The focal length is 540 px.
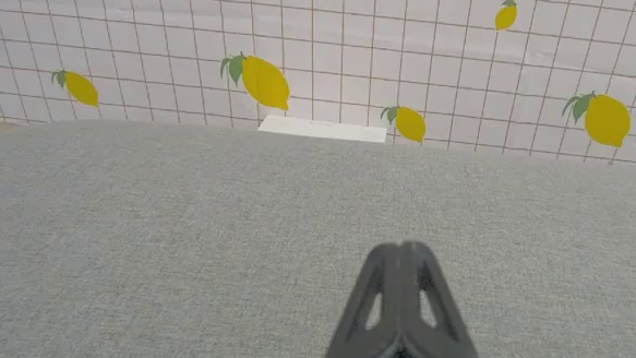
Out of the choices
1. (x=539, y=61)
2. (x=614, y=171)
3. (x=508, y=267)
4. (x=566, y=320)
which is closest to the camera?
(x=566, y=320)

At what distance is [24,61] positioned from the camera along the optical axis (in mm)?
1050

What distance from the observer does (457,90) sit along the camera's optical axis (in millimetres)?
914

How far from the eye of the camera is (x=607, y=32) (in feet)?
2.68

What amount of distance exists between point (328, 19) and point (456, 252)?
67.0 centimetres

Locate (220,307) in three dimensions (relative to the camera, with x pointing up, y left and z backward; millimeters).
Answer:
(-65, 49, -276)

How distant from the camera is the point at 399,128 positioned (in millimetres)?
971

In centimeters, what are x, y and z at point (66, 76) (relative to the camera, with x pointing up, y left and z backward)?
(18.5, 45.8, -105.1)

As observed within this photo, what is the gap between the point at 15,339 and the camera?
263 millimetres

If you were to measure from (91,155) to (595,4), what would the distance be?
2.445 feet

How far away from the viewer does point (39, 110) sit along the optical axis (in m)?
1.08

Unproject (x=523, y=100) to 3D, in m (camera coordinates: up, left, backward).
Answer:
(0.135, -0.349, -0.900)

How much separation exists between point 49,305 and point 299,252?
130 mm

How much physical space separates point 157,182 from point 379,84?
612mm

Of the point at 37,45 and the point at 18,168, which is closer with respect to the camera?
the point at 18,168

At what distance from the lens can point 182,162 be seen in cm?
42.0

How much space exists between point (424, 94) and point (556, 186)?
573 mm

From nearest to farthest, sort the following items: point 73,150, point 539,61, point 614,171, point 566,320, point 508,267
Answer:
point 566,320 → point 508,267 → point 614,171 → point 73,150 → point 539,61

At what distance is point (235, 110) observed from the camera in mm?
1019

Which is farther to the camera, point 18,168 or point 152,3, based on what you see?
point 152,3

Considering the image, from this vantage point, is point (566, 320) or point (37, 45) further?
point (37, 45)

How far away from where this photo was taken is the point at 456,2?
2.779 ft

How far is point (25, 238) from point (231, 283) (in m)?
0.14
